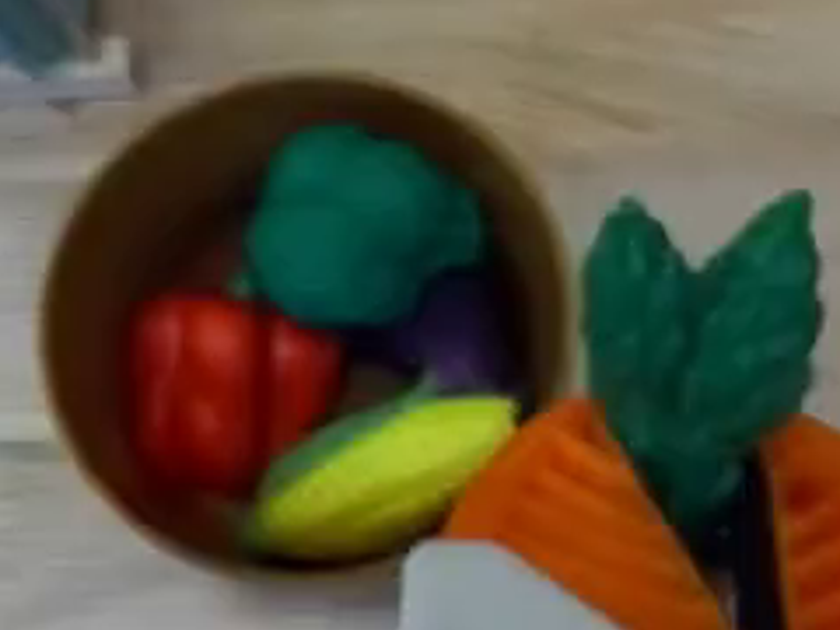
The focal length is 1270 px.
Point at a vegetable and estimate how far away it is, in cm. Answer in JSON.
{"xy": [236, 376], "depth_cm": 36.3}
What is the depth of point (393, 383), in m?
0.385
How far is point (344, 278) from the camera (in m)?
0.329
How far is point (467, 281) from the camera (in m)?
0.360
